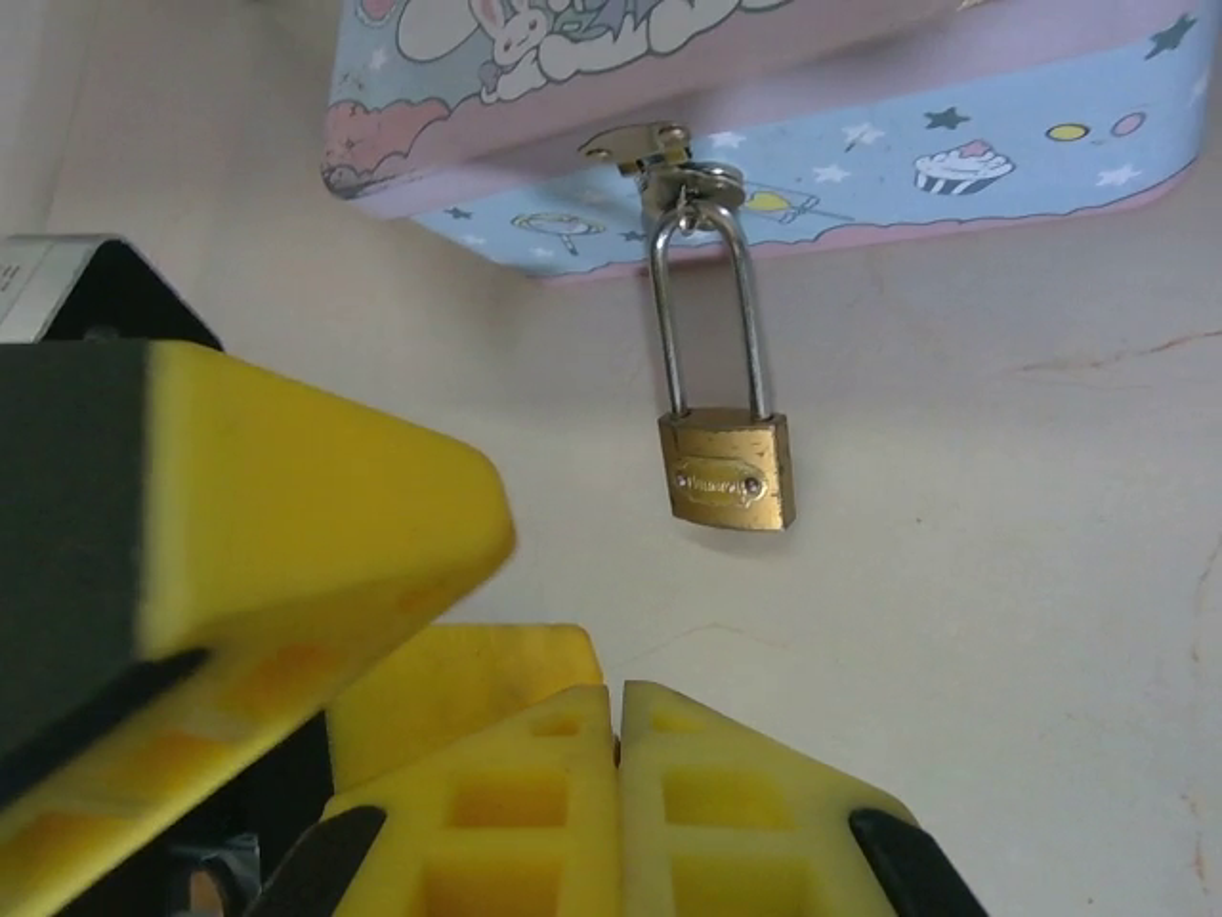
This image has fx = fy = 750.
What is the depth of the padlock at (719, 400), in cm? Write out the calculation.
True span: about 7.2 cm
Endpoints: (699, 199), (733, 528)
Span in the image = sqrt((733 - 699)^2 + (528 - 199)^2) = 331 px
Depth = focal length * true span / span in the image = 750 * 7.2 / 331 = 16.3 cm
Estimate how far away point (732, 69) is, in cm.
11.4
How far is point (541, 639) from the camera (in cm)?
14.8
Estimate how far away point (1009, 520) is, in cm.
15.0
